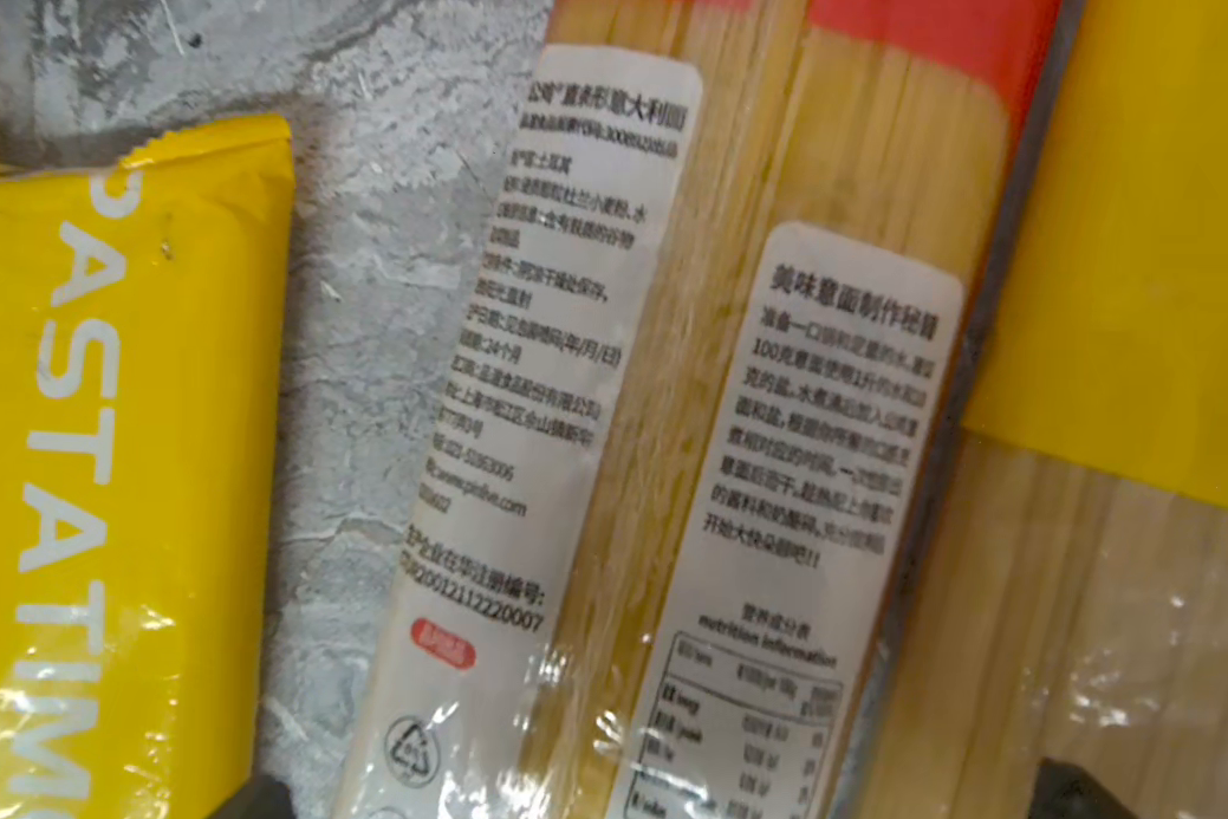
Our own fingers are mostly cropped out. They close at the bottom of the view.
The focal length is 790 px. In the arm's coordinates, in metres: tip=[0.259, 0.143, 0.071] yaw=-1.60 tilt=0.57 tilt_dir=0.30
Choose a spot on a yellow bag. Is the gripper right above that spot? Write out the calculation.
Yellow bag: pixel (63, 597)
Where the gripper would land: (687, 703)
Offset right in the picture ≈ -0.113 m
Offset up in the picture ≈ 0.015 m
Picture right, in the arm's axes = (cos(yaw), sin(yaw)) = (cos(-1.60), sin(-1.60)) = (-0.029, -1.000)
Picture up, in the arm's axes = (-sin(yaw), cos(yaw)) = (1.000, -0.029)
Move = offset right × picture right + offset up × picture up = -0.113 × (-0.029, -1.000) + 0.015 × (1.000, -0.029) = (0.018, 0.113) m
New position = tip + move = (0.259, 0.143) + (0.018, 0.113) = (0.277, 0.256) m
Length of the move = √(0.018² + 0.113²) = 0.114 m
Lined up (within 0.02 m)? 0.114 ≥ 0.02, so no
